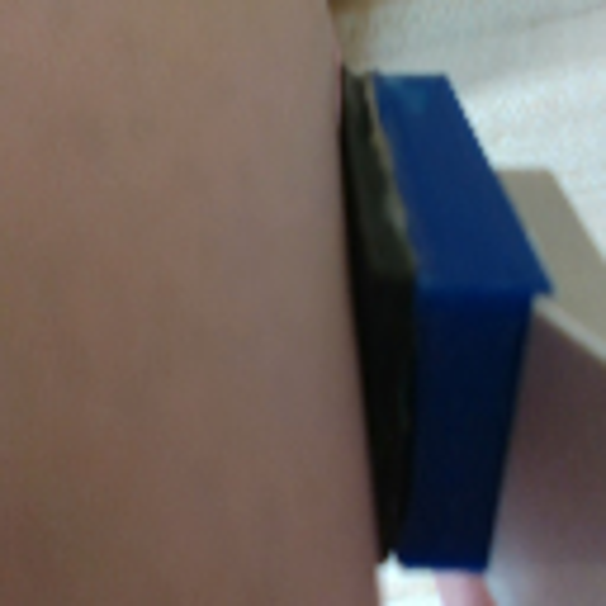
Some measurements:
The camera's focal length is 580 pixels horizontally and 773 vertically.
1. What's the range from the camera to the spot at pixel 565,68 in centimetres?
Close to 12.1 cm.
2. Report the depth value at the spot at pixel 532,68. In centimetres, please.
Close to 12.1 cm.
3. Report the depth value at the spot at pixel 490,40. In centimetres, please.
Estimated at 12.0 cm.
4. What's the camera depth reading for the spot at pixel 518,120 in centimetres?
About 12.5 cm.
